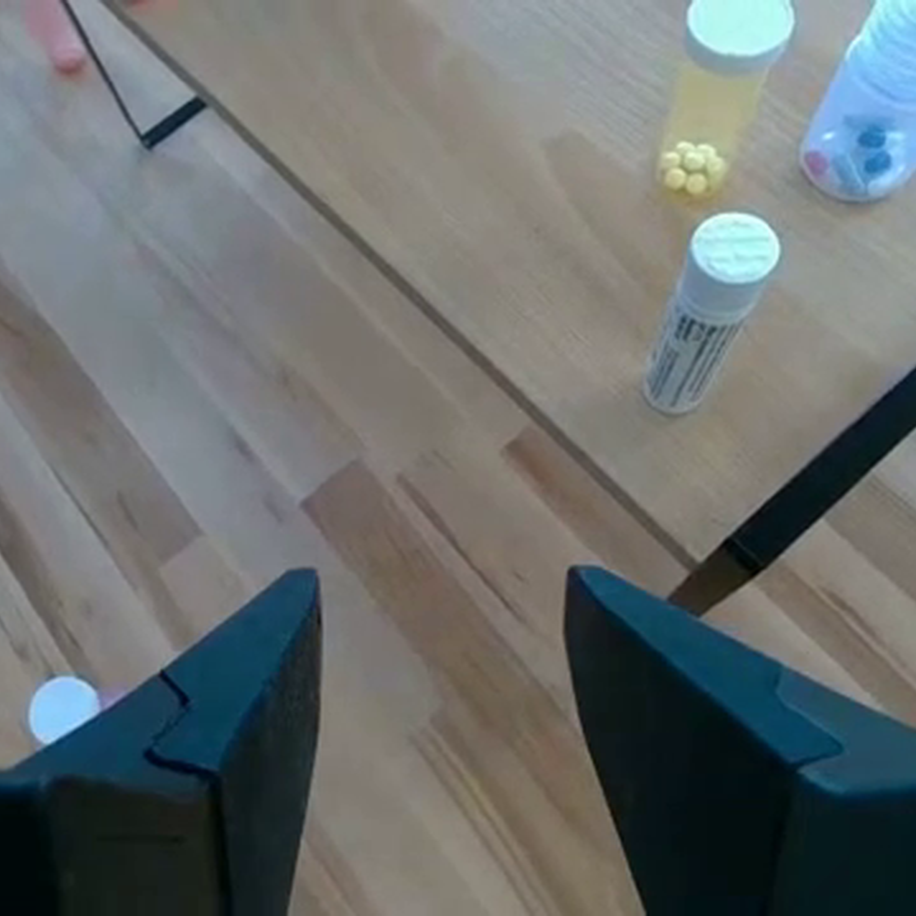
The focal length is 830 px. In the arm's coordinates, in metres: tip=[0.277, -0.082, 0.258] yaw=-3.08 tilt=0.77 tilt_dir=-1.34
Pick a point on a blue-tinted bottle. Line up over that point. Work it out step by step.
Blue-tinted bottle: at (912, 75)
Going straight down, the gripper lands at: (504, 744)
Gap right in the picture: about 0.121 m
Gap up in the picture: about 0.151 m
Picture right, in the arm's axes = (cos(yaw), sin(yaw)) = (cos(-3.08), sin(-3.08)) = (-0.998, -0.062)
Picture up, in the arm's axes = (-sin(yaw), cos(yaw)) = (0.062, -0.998)
Move = gap right * picture right + gap up * picture up = 0.121 * (-0.998, -0.062) + 0.151 * (0.062, -0.998) = (-0.111, -0.158) m
Goal = tip + move = (0.277, -0.082) + (-0.111, -0.158) = (0.166, -0.240) m
Length of the move = sqrt((-0.111)^2 + (-0.158)^2) = 0.193 m
Lined up before the move (within 0.02 m)? 0.193 >= 0.02, so no
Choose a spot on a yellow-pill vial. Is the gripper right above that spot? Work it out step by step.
Yellow-pill vial: at (718, 92)
Going straight down, the gripper lands at: (504, 744)
Gap right in the picture: about 0.073 m
Gap up in the picture: about 0.155 m
Picture right, in the arm's axes = (cos(yaw), sin(yaw)) = (cos(-3.08), sin(-3.08)) = (-0.998, -0.062)
Picture up, in the arm's axes = (-sin(yaw), cos(yaw)) = (0.062, -0.998)
Move = gap right * picture right + gap up * picture up = 0.073 * (-0.998, -0.062) + 0.155 * (0.062, -0.998) = (-0.063, -0.159) m
Goal = tip + move = (0.277, -0.082) + (-0.063, -0.159) = (0.214, -0.241) m
Length of the move = sqrt((-0.063)^2 + (-0.159)^2) = 0.171 m
Lined up (within 0.02 m)? 0.171 >= 0.02, so no
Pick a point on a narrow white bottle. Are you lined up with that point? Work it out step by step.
Narrow white bottle: at (706, 316)
Going straight down, the gripper lands at: (504, 744)
Gap right in the picture: about 0.056 m
Gap up in the picture: about 0.080 m
Picture right, in the arm's axes = (cos(yaw), sin(yaw)) = (cos(-3.08), sin(-3.08)) = (-0.998, -0.062)
Picture up, in the arm's axes = (-sin(yaw), cos(yaw)) = (0.062, -0.998)
Move = gap right * picture right + gap up * picture up = 0.056 * (-0.998, -0.062) + 0.080 * (0.062, -0.998) = (-0.051, -0.083) m
Goal = tip + move = (0.277, -0.082) + (-0.051, -0.083) = (0.226, -0.165) m
Length of the move = sqrt((-0.051)^2 + (-0.083)^2) = 0.097 m
Lined up (within 0.02 m)? 0.097 >= 0.02, so no
